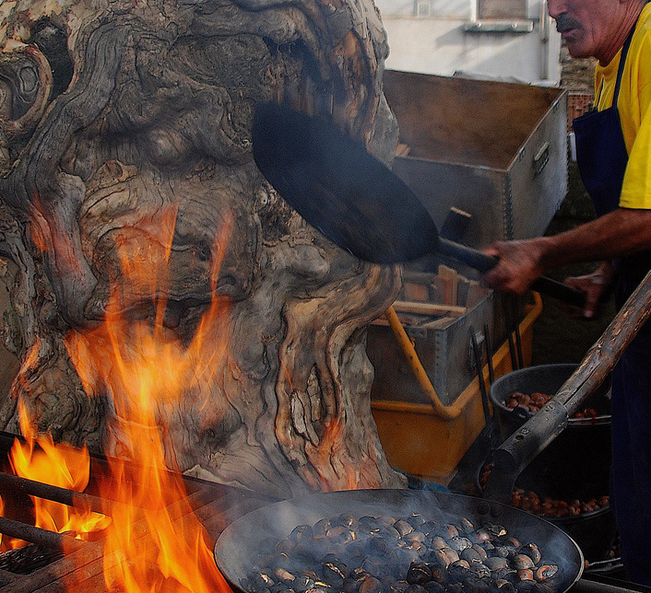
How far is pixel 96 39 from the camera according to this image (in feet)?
9.59

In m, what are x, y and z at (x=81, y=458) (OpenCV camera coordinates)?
(-0.74, 0.49, 3.03)

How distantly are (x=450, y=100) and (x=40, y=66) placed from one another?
2.94 metres

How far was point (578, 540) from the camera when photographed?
13.2ft

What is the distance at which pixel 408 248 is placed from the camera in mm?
2699

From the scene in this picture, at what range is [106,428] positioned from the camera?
134 inches

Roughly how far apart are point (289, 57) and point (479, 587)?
5.96 ft

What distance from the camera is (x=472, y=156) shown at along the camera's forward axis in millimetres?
5468

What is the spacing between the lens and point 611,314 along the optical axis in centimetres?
514

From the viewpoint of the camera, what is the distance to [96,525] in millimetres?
2831

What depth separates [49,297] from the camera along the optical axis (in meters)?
3.24

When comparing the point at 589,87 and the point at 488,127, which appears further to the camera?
the point at 589,87

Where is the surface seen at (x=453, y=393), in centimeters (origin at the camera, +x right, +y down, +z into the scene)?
(55, 42, 438)

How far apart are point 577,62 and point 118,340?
1232 cm

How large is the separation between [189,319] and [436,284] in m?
1.93

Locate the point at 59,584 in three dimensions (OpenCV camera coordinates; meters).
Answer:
(-0.60, 0.65, 2.26)

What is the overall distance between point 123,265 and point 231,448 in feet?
2.43

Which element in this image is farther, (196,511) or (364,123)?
(364,123)

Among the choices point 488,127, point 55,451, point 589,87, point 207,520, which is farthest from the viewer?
point 589,87

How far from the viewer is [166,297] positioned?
3.15m

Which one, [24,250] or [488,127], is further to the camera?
[488,127]

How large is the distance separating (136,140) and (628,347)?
173cm

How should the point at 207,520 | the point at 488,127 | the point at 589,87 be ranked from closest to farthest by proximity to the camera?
the point at 207,520 → the point at 488,127 → the point at 589,87
